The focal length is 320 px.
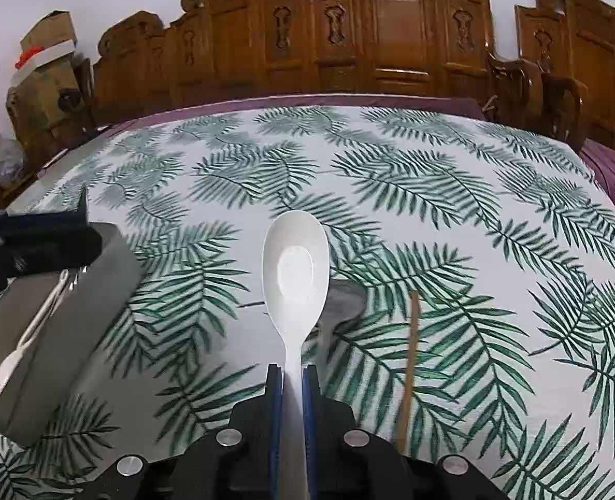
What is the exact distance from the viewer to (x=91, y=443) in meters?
0.15

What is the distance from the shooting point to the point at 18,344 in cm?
21.2

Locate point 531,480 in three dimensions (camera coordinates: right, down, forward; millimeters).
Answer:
(129, 119, 108)

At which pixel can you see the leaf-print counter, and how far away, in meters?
[474,196], 0.312 meters

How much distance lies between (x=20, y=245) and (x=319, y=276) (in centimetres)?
12.8

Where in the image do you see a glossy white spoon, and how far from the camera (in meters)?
(294,279), 0.148 meters

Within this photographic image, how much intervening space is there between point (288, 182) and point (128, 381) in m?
0.27

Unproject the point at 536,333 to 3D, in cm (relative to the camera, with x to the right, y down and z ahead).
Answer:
(16.5, 5.2, 18.0)

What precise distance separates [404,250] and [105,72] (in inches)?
82.22

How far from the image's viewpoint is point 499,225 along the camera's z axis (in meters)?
0.27

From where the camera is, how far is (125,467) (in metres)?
0.05

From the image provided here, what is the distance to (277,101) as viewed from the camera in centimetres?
112.8

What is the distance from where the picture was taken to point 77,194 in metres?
0.49

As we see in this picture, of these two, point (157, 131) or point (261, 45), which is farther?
point (261, 45)

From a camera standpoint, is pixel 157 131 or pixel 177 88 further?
pixel 177 88

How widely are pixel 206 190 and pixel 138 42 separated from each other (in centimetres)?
163.8

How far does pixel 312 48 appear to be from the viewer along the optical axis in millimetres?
1104

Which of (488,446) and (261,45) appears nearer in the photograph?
(488,446)

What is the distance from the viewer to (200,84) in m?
1.33
